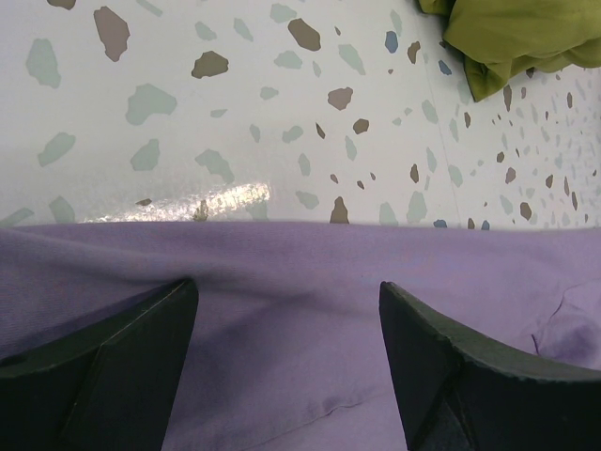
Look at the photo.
The spot at x=162, y=229 is at a depth of 15cm.
The spot at x=56, y=158 is at a depth of 13cm.
The spot at x=79, y=275 is at a depth of 13cm.
The spot at x=141, y=182 is at a depth of 15cm.
The spot at x=264, y=195 is at a depth of 18cm.
